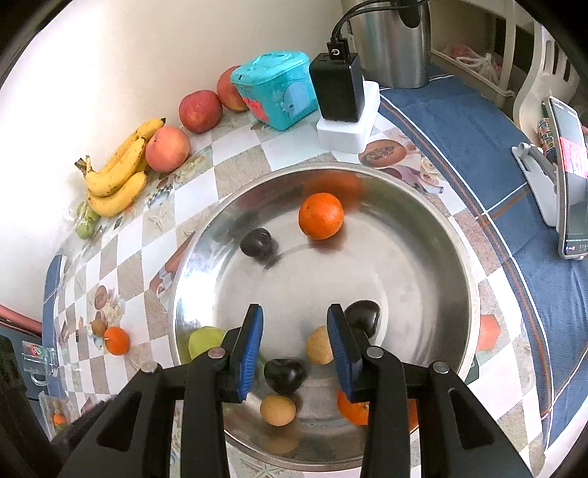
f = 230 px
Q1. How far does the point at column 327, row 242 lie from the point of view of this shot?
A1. About 7.2in

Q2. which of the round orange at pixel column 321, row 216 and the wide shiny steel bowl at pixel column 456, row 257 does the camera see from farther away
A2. The round orange

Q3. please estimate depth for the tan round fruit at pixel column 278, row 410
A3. About 5.0in

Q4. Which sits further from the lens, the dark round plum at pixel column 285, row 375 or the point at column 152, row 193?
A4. The point at column 152, row 193

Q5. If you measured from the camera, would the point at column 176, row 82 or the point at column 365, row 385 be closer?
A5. The point at column 365, row 385

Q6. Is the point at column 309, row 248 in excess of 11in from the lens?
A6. Nope

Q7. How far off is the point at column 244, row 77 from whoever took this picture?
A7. About 7.3in

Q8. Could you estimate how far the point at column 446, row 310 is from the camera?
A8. About 4.9in

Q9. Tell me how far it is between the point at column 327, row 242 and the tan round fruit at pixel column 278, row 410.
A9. About 5.3in

